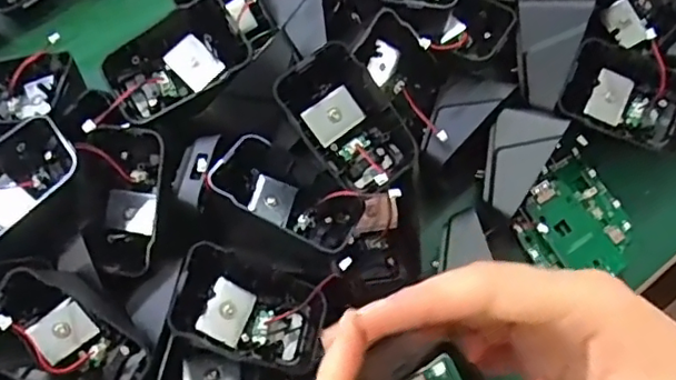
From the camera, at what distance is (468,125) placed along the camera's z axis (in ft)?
1.09

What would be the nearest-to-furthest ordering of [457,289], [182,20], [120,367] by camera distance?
[457,289], [120,367], [182,20]

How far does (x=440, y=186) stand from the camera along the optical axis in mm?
358

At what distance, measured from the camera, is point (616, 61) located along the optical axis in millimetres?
339

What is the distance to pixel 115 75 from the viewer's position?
0.32 meters

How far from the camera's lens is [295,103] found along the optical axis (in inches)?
11.55

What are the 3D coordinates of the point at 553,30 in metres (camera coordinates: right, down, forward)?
(0.115, -0.086, 0.340)

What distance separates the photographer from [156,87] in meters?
0.33

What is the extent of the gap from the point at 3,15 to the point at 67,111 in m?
0.12

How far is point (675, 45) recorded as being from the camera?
0.37m

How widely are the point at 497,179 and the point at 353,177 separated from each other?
3.07 inches

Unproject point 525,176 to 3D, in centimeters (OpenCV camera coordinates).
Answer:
(9.6, -0.7, 32.6)

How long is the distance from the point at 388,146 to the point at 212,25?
4.25 inches

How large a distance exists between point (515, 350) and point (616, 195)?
15.5 centimetres

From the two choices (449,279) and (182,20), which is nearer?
(449,279)

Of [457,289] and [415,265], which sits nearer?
[457,289]

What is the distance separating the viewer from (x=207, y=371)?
0.30m

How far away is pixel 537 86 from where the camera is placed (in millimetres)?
347

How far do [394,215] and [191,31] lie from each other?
0.14 metres

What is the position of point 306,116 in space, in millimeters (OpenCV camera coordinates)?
(-15, -36, 305)

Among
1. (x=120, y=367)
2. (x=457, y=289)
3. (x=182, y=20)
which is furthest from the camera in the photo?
(x=182, y=20)

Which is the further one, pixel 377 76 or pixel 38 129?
pixel 377 76

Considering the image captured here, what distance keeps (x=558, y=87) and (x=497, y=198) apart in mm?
71
